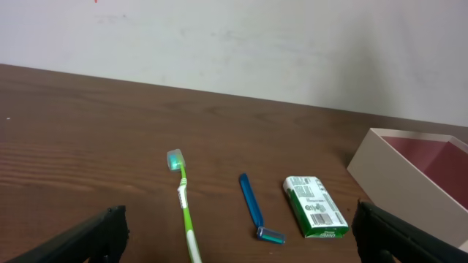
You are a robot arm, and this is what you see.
* **sideways offset of the green toothbrush from fingertips (inches; positive means right):** -3.4
* **the green packet gripper-relative location (inches; count right and down and forward as positive):** [4.1, 5.9, 5.8]
* **the green toothbrush offset from the jaw tips along pointing direction (inches):** 8.6
